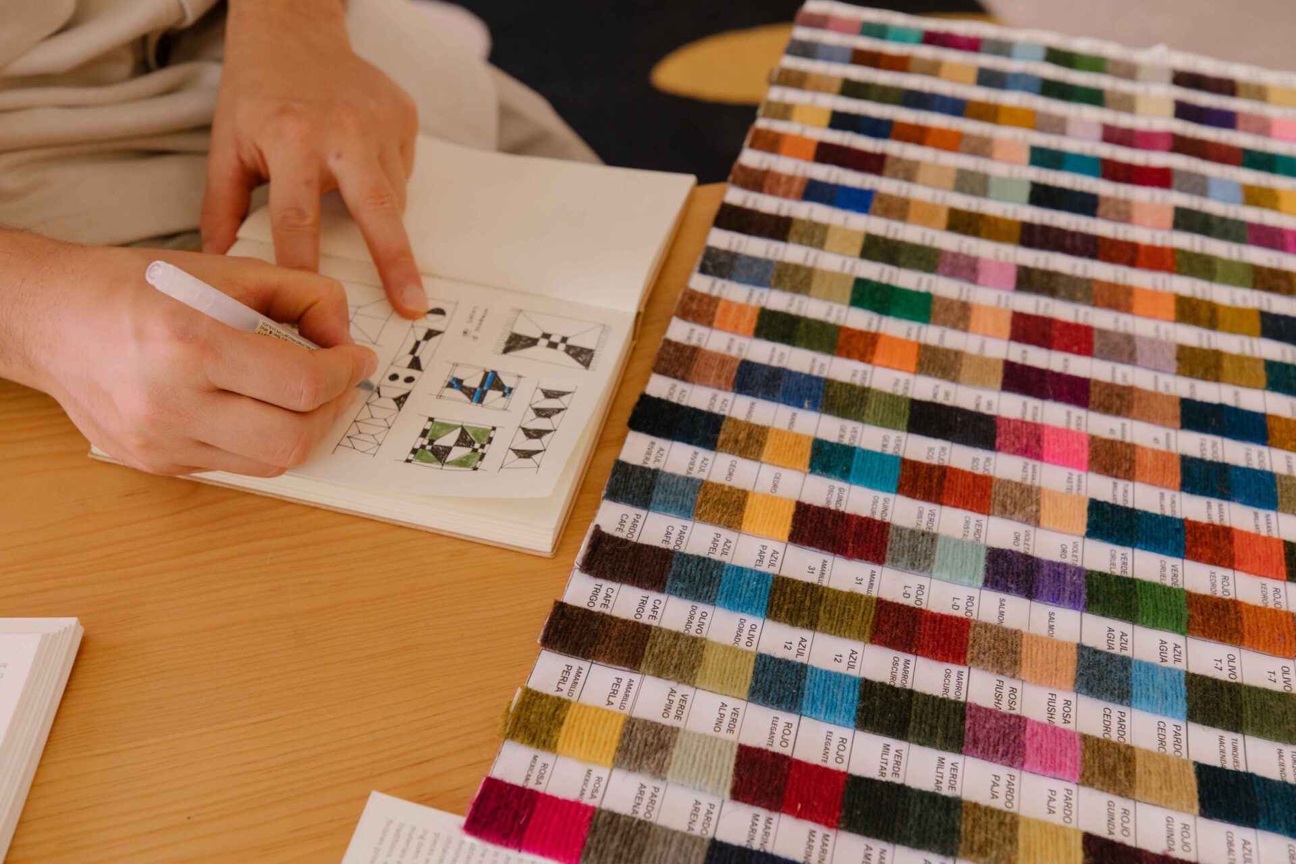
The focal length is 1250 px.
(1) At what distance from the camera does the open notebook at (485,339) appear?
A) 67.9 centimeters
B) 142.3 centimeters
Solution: A
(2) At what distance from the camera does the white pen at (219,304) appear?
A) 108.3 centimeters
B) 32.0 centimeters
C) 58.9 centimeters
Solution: C
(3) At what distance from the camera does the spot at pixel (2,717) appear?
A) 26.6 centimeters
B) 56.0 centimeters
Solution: B
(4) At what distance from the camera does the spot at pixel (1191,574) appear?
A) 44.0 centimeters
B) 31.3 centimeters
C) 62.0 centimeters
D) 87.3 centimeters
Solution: C
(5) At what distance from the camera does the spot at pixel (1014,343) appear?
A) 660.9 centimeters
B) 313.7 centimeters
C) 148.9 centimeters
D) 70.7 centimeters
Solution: D
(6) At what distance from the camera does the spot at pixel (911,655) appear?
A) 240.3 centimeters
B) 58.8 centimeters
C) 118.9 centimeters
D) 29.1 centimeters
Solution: B
